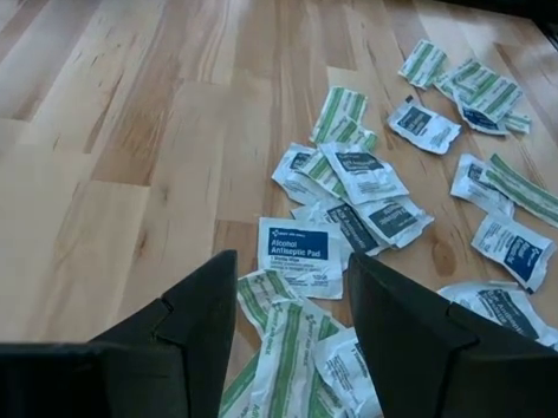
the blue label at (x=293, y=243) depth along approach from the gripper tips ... 0.120 metres
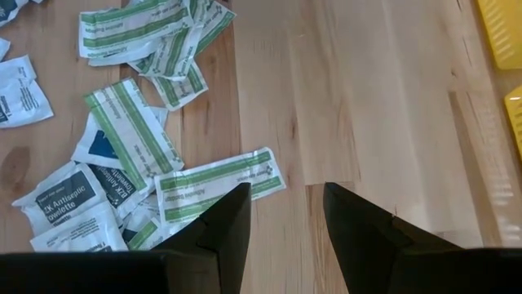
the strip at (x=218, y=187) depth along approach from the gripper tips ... 0.069 metres
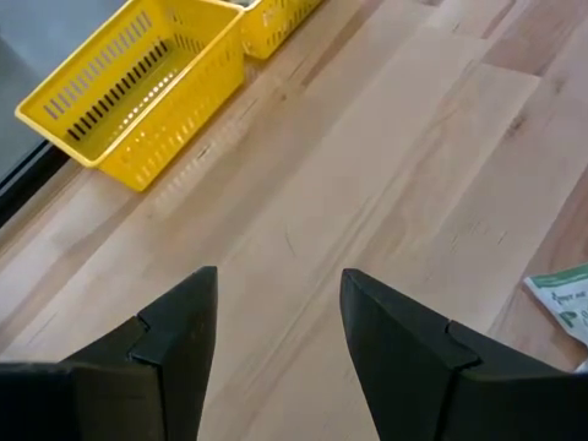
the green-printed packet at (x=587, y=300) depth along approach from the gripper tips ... 0.060 metres
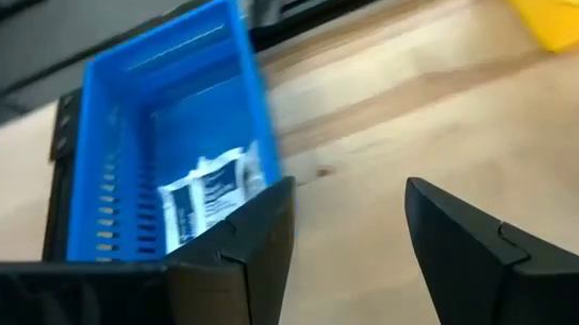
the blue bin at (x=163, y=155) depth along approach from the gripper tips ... 0.119 metres
